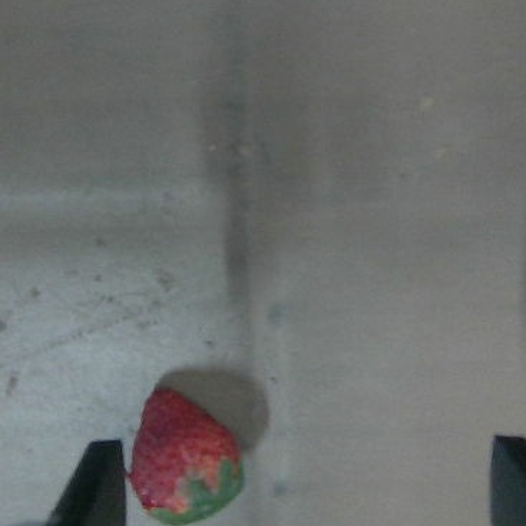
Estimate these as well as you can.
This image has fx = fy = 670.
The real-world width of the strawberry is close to 3.3 centimetres.
